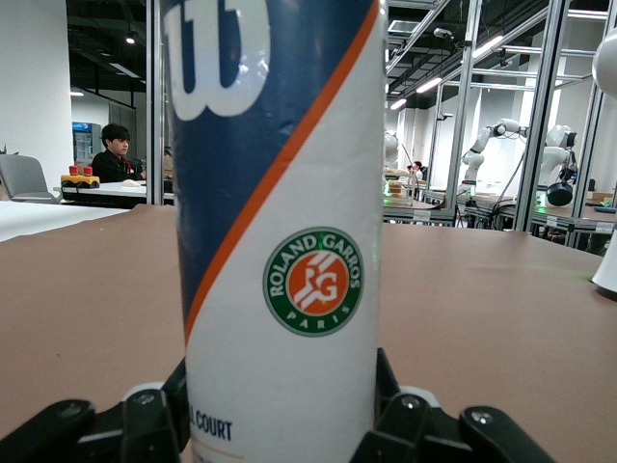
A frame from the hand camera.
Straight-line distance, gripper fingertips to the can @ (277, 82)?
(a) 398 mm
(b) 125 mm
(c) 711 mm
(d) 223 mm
b
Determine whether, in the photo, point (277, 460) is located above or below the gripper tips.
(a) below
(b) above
a
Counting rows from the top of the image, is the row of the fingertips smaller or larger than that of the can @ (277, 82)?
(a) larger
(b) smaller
a
